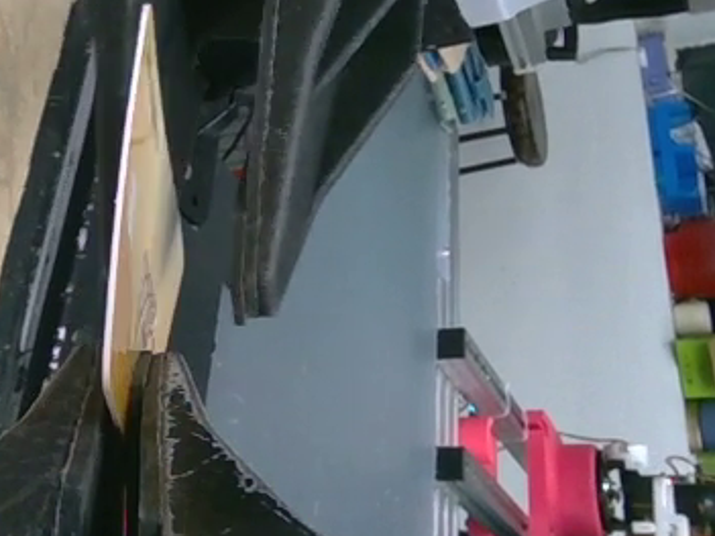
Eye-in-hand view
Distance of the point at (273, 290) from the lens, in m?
It's roughly 0.155m from the lens.
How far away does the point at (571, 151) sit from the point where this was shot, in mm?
2825mm.
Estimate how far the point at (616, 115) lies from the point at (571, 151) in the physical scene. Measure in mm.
About 183mm.
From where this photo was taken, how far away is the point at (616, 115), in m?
Approximately 2.860m.
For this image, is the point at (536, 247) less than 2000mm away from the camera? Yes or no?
No.
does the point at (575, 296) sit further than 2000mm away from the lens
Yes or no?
Yes.
